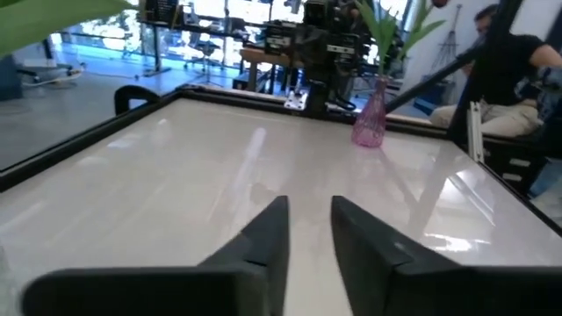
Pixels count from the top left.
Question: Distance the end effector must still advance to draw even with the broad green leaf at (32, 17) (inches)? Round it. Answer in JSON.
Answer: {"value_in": 1}

